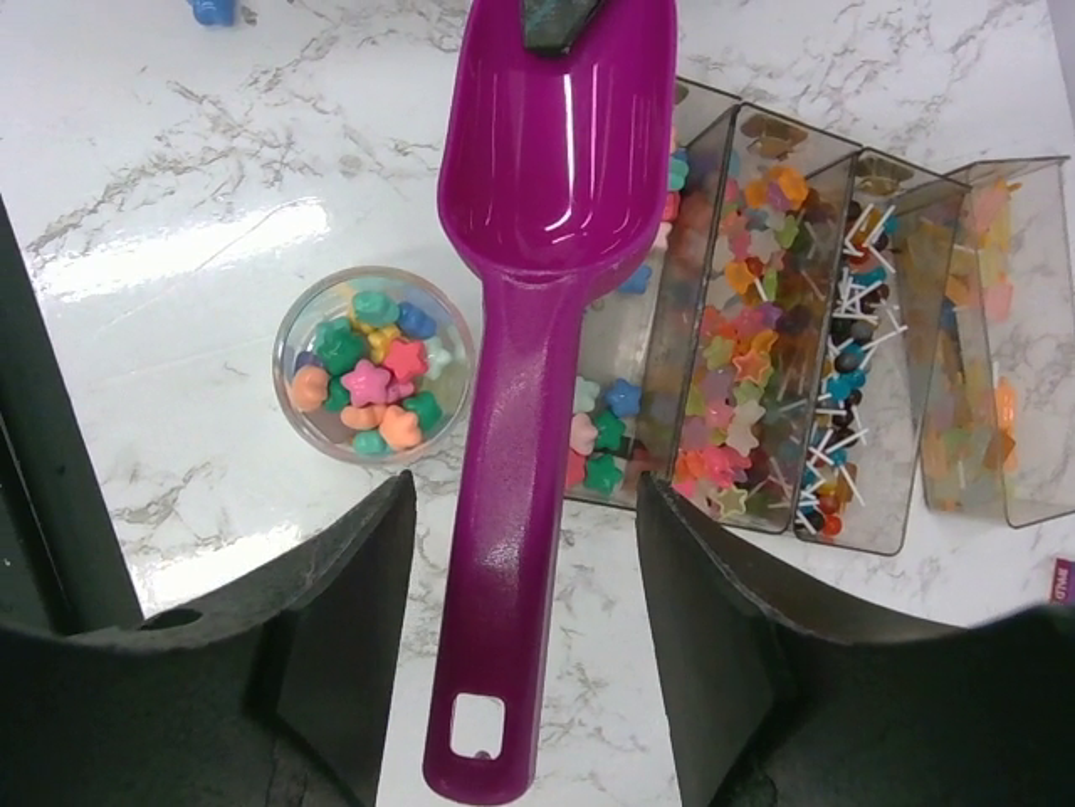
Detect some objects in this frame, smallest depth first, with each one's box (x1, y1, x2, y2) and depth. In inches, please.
- star-shaped candy: [341, 360, 391, 407]; 12.9 in
- clear round bowl: [272, 266, 475, 466]; 13.6 in
- blue candy: [396, 301, 437, 340]; 13.6 in
- star-shaped candy: [423, 336, 452, 380]; 13.8 in
- star-shaped candy: [569, 414, 598, 456]; 14.8 in
- star-shaped candy: [564, 451, 586, 489]; 14.9 in
- star-shaped candy: [573, 377, 600, 414]; 15.0 in
- star-shaped candy: [583, 454, 623, 496]; 15.0 in
- star-shaped candy: [593, 410, 625, 451]; 15.2 in
- blue candy: [605, 378, 642, 419]; 15.3 in
- blue candy: [618, 264, 652, 294]; 15.6 in
- star-shaped candy: [702, 336, 736, 370]; 15.8 in
- star-shaped candy: [705, 400, 736, 429]; 15.9 in
- star-shaped candy: [714, 488, 746, 518]; 15.9 in
- star-shaped candy: [726, 420, 759, 457]; 15.9 in
- star-shaped candy: [732, 400, 766, 429]; 16.0 in
- star-shaped candy: [732, 351, 773, 387]; 16.0 in
- clear plastic bin: [793, 150, 968, 555]; 16.5 in
- clear plastic bin: [922, 158, 1075, 528]; 17.9 in

